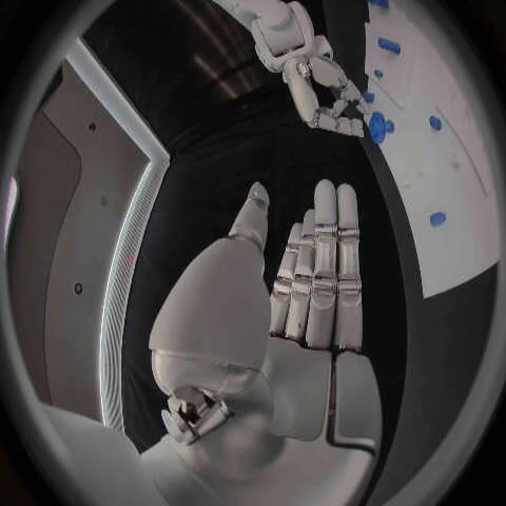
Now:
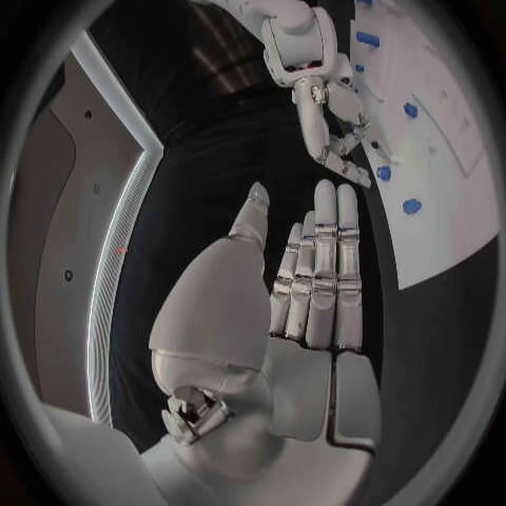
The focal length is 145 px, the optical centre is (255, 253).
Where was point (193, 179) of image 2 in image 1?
[201, 187]
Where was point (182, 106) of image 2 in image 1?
[187, 114]
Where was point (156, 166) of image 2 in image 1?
[163, 175]
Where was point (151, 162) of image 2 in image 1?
[158, 172]
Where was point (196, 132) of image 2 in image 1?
[202, 139]
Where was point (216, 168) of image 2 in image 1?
[224, 175]
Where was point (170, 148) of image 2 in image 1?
[176, 156]
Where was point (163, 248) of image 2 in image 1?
[174, 258]
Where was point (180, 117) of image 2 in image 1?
[185, 125]
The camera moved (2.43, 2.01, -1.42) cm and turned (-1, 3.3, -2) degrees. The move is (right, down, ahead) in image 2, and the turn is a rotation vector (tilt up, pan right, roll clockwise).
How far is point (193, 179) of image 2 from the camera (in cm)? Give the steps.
Match in image 1: (201, 187)
Lens distortion: too large to triangulate
Estimated depth ≈ 104.5 cm
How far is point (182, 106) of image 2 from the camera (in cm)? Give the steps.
Match in image 1: (187, 114)
Lens distortion: too large to triangulate
Estimated depth ≈ 115.9 cm
